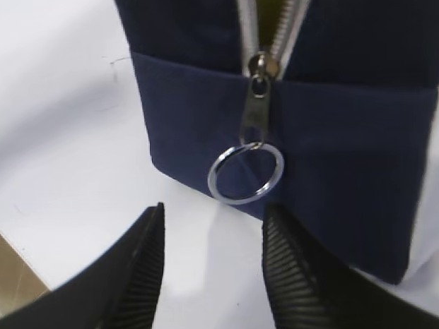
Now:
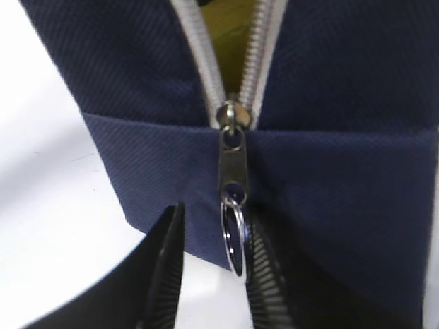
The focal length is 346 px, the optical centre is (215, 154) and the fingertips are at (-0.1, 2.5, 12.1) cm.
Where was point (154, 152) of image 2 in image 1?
[189, 94]
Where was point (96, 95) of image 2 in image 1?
[147, 36]
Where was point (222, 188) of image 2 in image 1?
[243, 131]
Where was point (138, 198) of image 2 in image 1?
[168, 139]
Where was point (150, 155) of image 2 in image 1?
[185, 97]
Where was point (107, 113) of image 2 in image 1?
[154, 54]
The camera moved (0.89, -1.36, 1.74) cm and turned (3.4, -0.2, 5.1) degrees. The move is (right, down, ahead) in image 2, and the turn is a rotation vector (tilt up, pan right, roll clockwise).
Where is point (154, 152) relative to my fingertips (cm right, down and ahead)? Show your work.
Same point in image 1: (189, 94)
Lens distortion: small
Without the rotation = (189, 94) rotated by (-3.4, 0.2, -5.1) degrees = (186, 117)
Disparity in y = 117 - 152 = -35 px
Pixels from centre = 117 - 154 = -37 px
Depth = (focal length · move down - pixels from centre · move ahead) / disparity = (346 · (-1.36) - (-37) · 1.74) / (-35) = (-470.56 - (-64.38)) / (-35) = -406.18 / (-35) = 11.6 cm
Right of the camera = (x - centre x) · depth / focal length = (154 - 215) · 11.6 / 346 = -2.0 cm
Down from the camera = (y - centre y) · depth / focal length = (152 - 154) · 11.6 / 346 = -0.1 cm
From the fingertips = (right, down, depth) - fingertips = (-2.0, -0.1, 11.6) - (-0.1, 2.5, 12.1) = (-1.9, -2.6, -0.5) cm
Would closing now pinch that exact spot? no
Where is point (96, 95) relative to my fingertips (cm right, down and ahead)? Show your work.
Same point in image 1: (147, 36)
Lens distortion: small
Without the rotation = (147, 36) rotated by (-3.4, 0.2, -5.1) degrees = (140, 65)
Disparity in x = 140 - 96 = 44 px
Pixels from centre = 140 - 215 = -75 px
Depth = (focal length · move right - pixels from centre · move ahead) / disparity = (346 · 0.89 - (-75) · 1.74) / 44 = (307.94 - (-130.5)) / 44 = 438.44 / 44 = 10.0 cm
Right of the camera = (x - centre x) · depth / focal length = (96 - 215) · 10.0 / 346 = -3.4 cm
Down from the camera = (y - centre y) · depth / focal length = (95 - 154) · 10.0 / 346 = -1.7 cm
From the fingertips = (right, down, depth) - fingertips = (-3.4, -1.7, 10.0) - (-0.1, 2.5, 12.1) = (-3.3, -4.2, -2.1) cm
Would closing now pinch that exact spot? no
